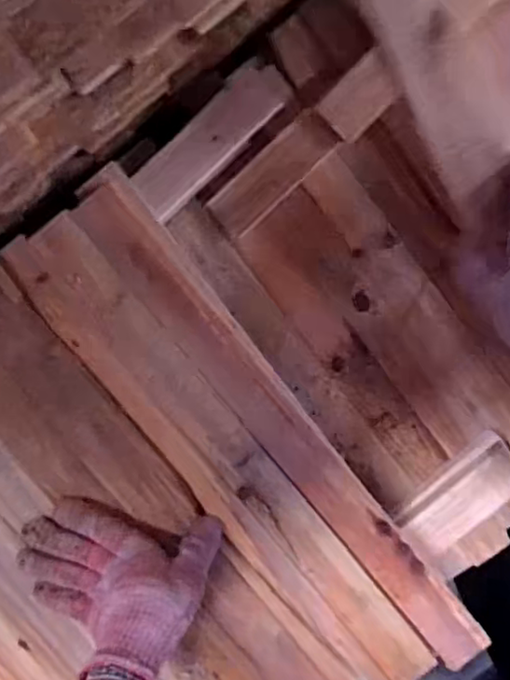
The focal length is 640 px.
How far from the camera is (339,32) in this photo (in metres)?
0.554

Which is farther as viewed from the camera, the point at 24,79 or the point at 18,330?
the point at 18,330

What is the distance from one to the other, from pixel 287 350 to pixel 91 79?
281mm

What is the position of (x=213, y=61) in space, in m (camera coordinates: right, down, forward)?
(-0.035, -0.239, 0.545)

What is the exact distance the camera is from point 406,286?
1.881 feet

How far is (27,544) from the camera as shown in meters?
0.514

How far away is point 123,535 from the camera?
0.502m

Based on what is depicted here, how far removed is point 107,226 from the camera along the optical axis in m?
0.494

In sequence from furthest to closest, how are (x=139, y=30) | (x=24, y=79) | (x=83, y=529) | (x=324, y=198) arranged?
(x=324, y=198)
(x=83, y=529)
(x=139, y=30)
(x=24, y=79)

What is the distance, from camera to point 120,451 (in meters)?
0.521

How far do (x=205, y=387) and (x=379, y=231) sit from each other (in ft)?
0.682

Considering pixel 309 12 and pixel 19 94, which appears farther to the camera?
pixel 309 12

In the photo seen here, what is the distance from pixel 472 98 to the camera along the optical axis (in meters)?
0.535

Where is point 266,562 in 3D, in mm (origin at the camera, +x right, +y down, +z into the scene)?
(9, 183, 532)

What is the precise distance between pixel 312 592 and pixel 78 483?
213 millimetres

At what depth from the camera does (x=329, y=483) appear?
52.7 cm

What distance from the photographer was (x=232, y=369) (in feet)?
1.710

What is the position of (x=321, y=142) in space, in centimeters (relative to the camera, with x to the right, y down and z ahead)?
(5.7, -17.0, 54.8)

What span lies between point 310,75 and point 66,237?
0.828 ft

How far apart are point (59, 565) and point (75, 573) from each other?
0.59 inches

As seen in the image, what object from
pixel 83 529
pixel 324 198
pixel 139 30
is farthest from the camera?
pixel 324 198

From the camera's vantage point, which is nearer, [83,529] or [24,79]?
[24,79]

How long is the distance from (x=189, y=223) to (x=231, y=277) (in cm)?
6.0
